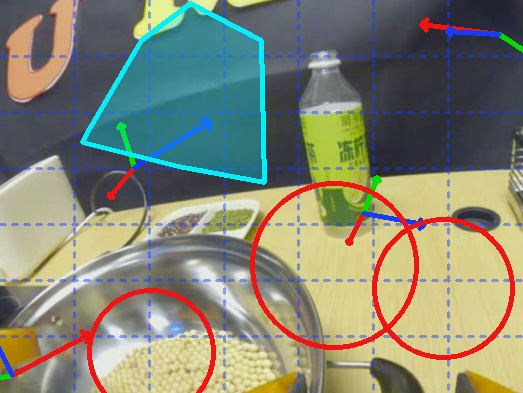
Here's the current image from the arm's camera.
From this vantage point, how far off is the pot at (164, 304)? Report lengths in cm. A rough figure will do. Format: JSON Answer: {"answer_cm": 27}
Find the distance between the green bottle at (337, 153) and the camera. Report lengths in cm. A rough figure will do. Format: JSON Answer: {"answer_cm": 32}
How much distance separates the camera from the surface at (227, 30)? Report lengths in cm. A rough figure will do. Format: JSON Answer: {"answer_cm": 59}
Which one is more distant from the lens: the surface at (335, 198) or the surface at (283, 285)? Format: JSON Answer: {"answer": "surface at (335, 198)"}
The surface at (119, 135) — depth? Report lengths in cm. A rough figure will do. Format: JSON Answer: {"answer_cm": 71}
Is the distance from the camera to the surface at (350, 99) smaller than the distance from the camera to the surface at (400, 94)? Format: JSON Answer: {"answer": true}
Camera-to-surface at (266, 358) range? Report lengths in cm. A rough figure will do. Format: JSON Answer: {"answer_cm": 20}
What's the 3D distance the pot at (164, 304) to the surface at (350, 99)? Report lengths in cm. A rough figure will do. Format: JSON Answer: {"answer_cm": 26}
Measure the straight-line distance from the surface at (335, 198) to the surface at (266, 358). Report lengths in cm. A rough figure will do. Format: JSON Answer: {"answer_cm": 20}
